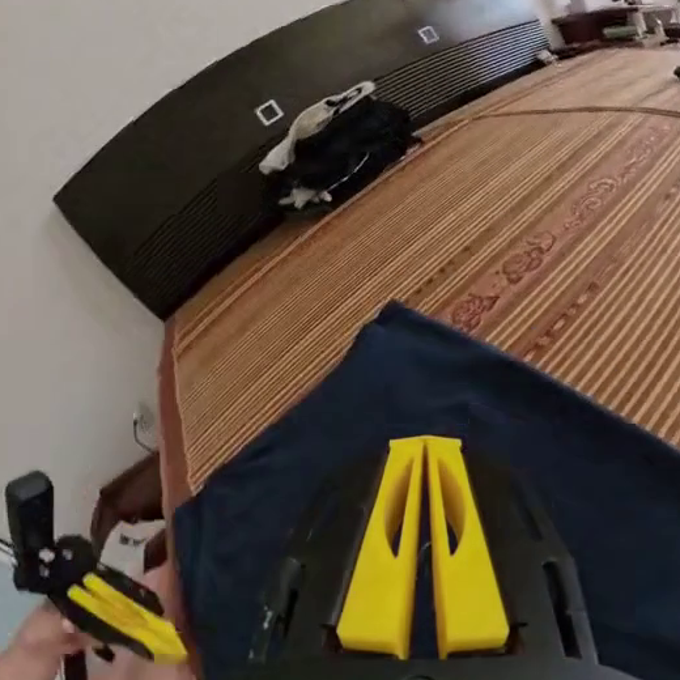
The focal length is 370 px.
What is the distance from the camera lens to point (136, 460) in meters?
1.581

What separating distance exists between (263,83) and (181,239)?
24.09 inches

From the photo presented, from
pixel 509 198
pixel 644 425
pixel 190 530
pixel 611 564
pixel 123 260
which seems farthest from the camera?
pixel 123 260

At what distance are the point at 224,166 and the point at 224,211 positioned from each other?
0.506 ft

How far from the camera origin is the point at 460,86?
4.424 feet

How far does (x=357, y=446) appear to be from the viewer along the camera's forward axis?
342mm

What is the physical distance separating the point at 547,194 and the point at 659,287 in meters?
0.267

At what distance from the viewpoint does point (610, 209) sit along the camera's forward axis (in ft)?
1.233

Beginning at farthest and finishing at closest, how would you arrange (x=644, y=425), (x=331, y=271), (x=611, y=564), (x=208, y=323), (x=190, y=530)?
(x=208, y=323)
(x=331, y=271)
(x=190, y=530)
(x=644, y=425)
(x=611, y=564)

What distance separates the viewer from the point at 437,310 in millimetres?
430

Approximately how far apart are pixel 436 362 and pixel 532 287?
0.142 metres

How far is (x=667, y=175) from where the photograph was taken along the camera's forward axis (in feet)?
1.163

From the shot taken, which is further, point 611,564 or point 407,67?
point 407,67

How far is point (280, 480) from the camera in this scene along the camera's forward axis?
14.60 inches

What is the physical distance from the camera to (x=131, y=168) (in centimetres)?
112.6

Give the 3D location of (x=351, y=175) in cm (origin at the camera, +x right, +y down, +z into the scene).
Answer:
(1.4, -42.1, 91.8)

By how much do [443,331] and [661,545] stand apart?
0.938ft

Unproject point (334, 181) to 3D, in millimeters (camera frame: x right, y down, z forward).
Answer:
(-28, -401, 910)

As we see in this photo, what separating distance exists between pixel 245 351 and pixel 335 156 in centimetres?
53.2

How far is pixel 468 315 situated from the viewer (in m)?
0.393

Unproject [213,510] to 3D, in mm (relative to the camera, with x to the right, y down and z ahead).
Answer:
(-156, 191, 398)

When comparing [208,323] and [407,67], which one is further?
[407,67]
